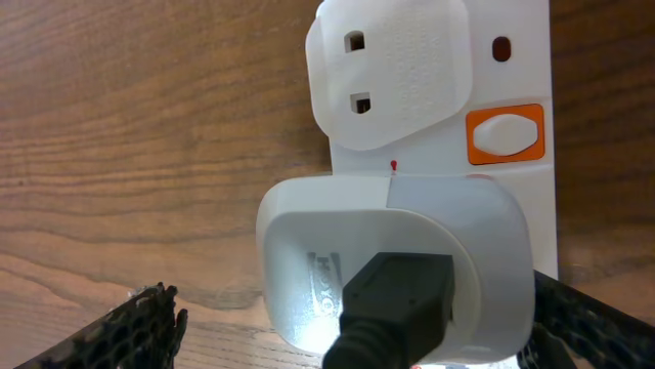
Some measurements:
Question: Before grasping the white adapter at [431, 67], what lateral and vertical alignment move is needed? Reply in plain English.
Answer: Shift 3.0 cm right and 6.2 cm up.

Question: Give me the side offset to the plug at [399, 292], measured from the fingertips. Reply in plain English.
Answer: 1.3 cm right, roughly.

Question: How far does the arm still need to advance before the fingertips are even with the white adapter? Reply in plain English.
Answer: 2.6 cm in the pointing direction.

